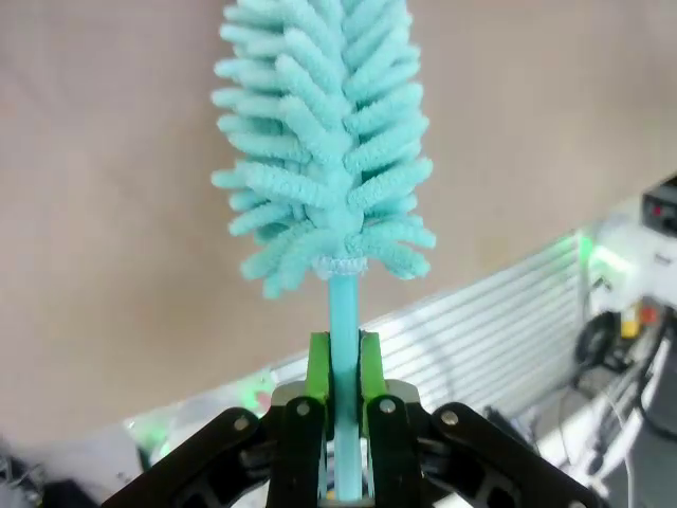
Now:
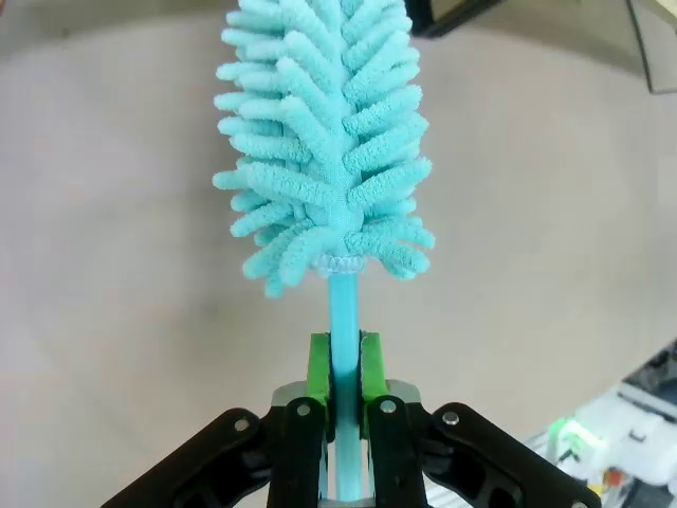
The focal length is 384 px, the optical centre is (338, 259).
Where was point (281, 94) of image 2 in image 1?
moved
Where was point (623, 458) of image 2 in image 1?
[653, 284]
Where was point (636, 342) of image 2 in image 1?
[647, 158]
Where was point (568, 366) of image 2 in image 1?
[585, 167]
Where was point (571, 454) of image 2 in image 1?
[603, 284]
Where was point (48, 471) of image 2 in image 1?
[110, 319]
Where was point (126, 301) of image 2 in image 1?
[178, 112]
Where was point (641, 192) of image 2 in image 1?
[628, 17]
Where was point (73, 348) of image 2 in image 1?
[130, 170]
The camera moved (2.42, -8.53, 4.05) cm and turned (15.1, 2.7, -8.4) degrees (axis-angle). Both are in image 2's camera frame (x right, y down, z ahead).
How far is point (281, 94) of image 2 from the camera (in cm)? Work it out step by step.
Same point in image 1: it moved, so can't triangulate
Depth by eye ≈ 10.3 cm
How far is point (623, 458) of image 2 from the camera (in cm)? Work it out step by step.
Same point in image 1: (653, 284)
Lens distortion: too large to triangulate
Depth by eye ≈ 47.1 cm
